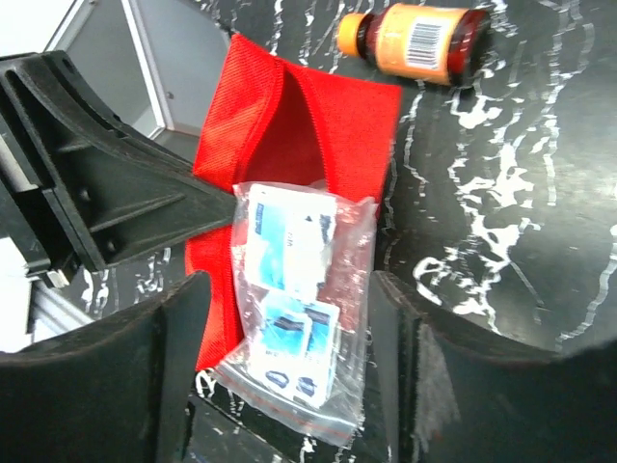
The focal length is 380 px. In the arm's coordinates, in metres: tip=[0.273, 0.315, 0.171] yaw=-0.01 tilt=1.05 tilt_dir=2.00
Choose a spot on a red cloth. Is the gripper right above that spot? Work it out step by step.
Red cloth: at (285, 122)
Going straight down, the gripper lands at: (342, 271)
Error right in the picture ≈ -0.028 m
Error up in the picture ≈ 0.074 m
Picture right, in the arm's axes = (cos(yaw), sin(yaw)) = (cos(-0.01), sin(-0.01)) = (1.000, -0.010)
Picture up, in the arm's axes = (-sin(yaw), cos(yaw)) = (0.010, 1.000)
Move = error right * picture right + error up * picture up = -0.028 * (1.000, -0.010) + 0.074 * (0.010, 1.000) = (-0.027, 0.074) m
New position = tip + move = (0.273, 0.315) + (-0.027, 0.074) = (0.246, 0.389) m
Distance to move = sqrt((-0.027)^2 + 0.074^2) = 0.079 m
Lined up (within 0.02 m)? 0.079 >= 0.02, so no
